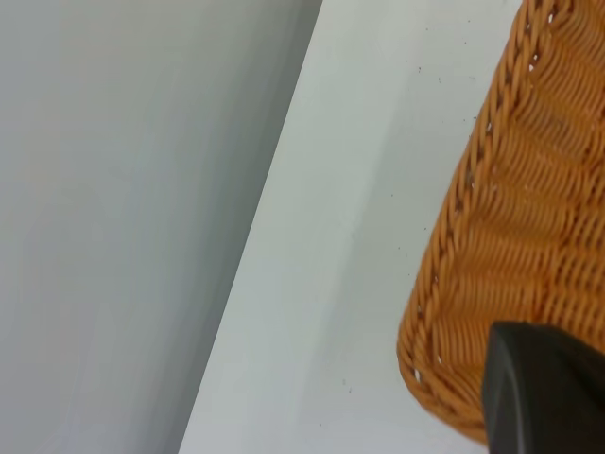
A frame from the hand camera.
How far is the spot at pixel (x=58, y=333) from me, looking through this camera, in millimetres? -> Close to 551 mm.
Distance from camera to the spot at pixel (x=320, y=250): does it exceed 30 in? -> no
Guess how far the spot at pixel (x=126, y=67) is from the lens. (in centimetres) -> I'd say 55.2 cm.
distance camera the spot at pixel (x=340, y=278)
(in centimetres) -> Roughly 58.9 cm from the viewpoint.
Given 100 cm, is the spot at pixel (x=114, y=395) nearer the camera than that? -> yes
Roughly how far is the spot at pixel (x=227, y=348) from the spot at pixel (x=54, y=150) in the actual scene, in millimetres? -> About 274 mm.
